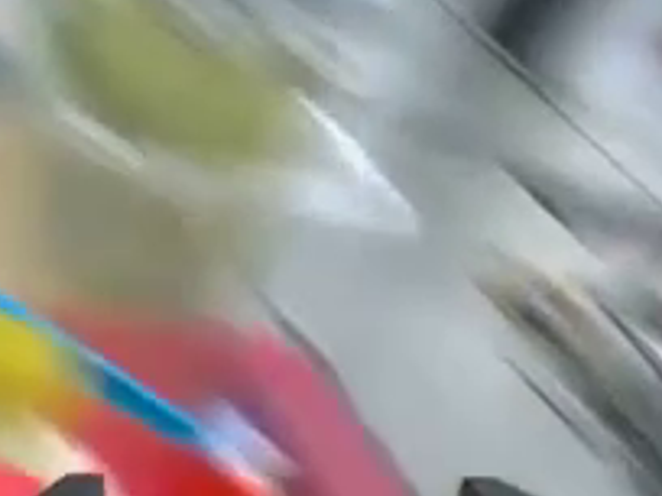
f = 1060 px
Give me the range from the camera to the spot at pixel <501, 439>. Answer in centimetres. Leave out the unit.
272.0
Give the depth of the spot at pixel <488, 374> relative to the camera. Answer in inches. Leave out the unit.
117.7
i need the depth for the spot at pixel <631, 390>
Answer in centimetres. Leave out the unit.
332.7
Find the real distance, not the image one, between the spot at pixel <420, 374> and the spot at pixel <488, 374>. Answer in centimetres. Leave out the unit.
30.0
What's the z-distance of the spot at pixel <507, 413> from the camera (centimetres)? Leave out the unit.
286.3
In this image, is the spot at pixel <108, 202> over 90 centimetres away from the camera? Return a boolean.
False
